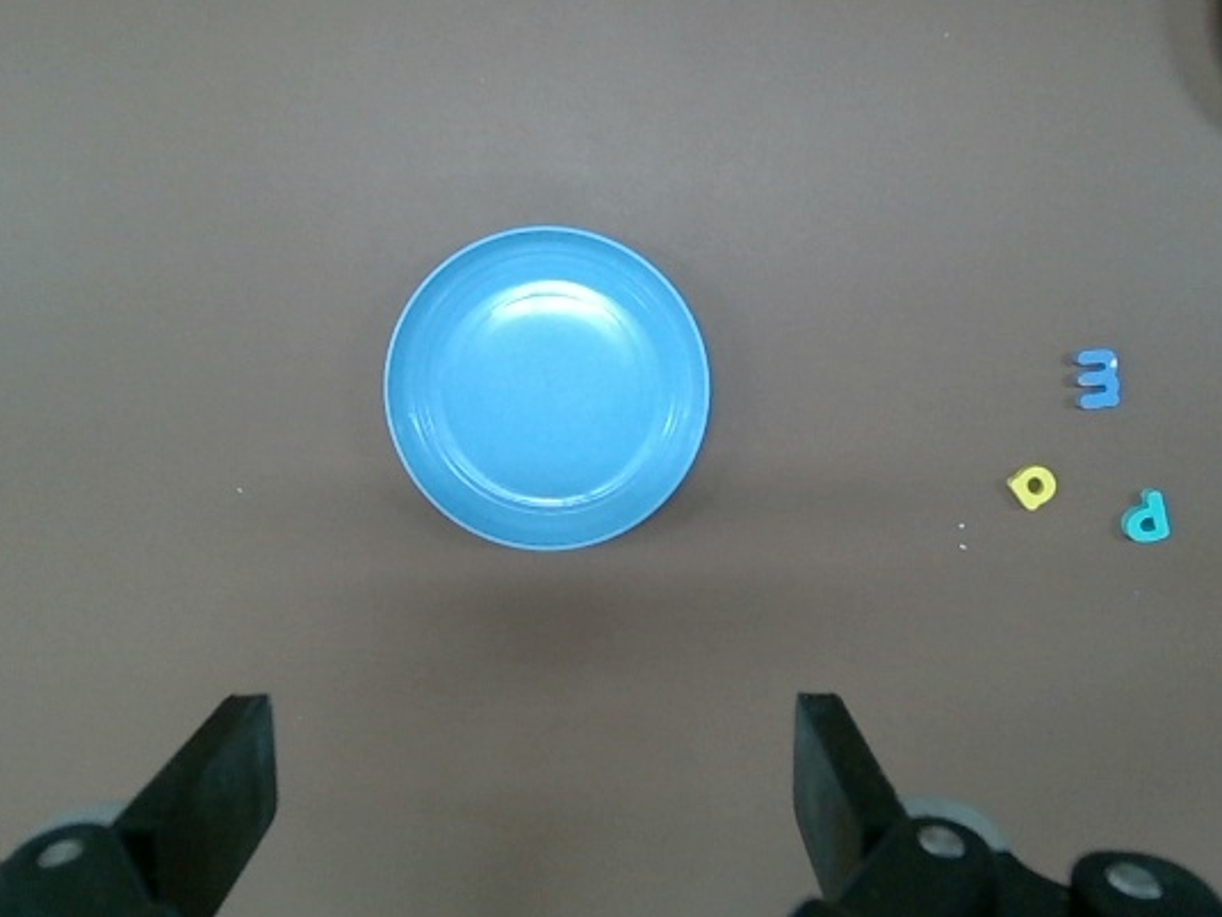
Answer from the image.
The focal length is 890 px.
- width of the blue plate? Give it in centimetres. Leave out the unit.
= 19.7
